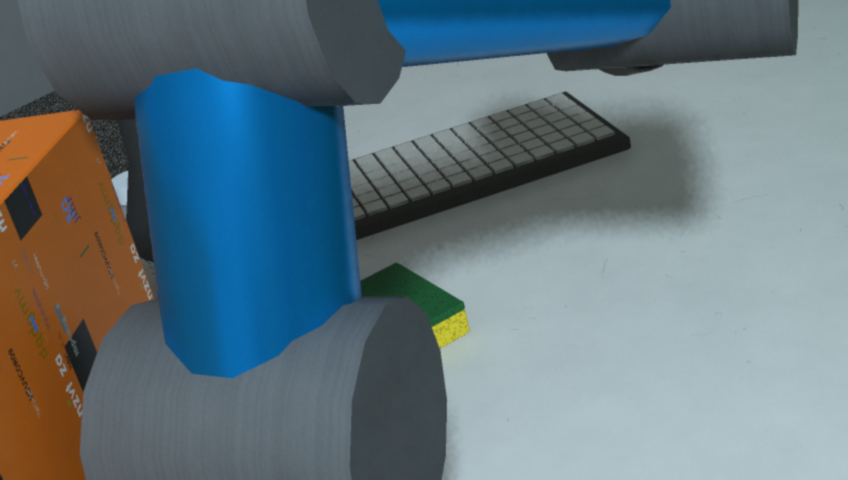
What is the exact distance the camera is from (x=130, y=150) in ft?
2.43

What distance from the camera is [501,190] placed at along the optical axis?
100.4 cm

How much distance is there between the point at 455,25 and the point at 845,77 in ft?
2.42

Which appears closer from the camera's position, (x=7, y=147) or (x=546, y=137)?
(x=7, y=147)

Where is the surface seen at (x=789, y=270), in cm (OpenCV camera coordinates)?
(25.1, 2.1, 82.0)

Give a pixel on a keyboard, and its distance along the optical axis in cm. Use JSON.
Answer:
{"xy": [477, 161], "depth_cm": 102.8}

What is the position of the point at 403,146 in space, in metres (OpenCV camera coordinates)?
(-0.019, -0.085, 1.086)

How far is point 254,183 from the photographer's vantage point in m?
0.39

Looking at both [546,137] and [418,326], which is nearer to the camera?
[418,326]

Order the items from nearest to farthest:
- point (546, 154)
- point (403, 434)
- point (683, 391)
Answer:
1. point (403, 434)
2. point (683, 391)
3. point (546, 154)

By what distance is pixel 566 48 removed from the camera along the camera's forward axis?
49.1cm

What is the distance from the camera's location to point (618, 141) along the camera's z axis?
40.17 inches

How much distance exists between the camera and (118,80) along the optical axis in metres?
0.40

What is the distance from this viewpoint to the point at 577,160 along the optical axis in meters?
1.01

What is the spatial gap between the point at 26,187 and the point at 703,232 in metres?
0.58

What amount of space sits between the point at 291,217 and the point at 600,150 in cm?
65.4

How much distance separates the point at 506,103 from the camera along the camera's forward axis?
1169mm

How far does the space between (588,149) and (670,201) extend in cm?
10.6
